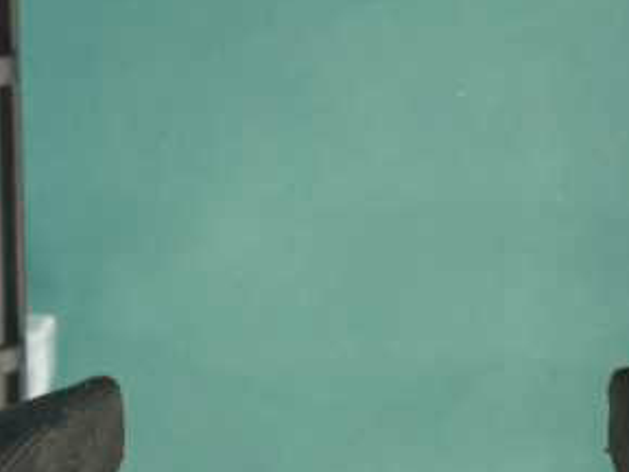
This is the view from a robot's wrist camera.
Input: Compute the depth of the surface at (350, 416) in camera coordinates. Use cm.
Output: It's roughly 40.8 centimeters from the lens.
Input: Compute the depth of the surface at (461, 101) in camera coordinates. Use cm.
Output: It's roughly 37.9 centimeters from the lens.
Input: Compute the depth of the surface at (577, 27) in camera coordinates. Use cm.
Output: It's roughly 37.3 centimeters from the lens.
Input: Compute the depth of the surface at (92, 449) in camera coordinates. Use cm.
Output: It's roughly 15.0 centimeters from the lens.
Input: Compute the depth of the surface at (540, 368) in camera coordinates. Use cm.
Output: It's roughly 40.3 centimeters from the lens.
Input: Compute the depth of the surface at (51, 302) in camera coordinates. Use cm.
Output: It's roughly 39.7 centimeters from the lens.
